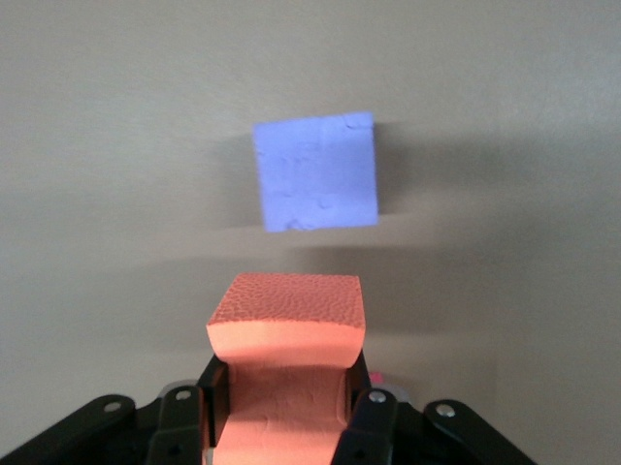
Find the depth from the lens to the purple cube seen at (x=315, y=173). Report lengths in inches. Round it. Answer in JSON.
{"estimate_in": 8}
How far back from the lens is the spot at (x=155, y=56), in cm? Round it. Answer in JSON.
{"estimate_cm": 24}
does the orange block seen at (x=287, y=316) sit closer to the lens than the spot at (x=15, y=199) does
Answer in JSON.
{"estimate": true}
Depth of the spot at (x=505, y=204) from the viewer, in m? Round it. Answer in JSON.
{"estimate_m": 0.26}
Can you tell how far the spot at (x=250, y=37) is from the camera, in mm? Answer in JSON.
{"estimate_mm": 237}
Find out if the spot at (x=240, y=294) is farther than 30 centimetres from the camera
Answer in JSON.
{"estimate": false}
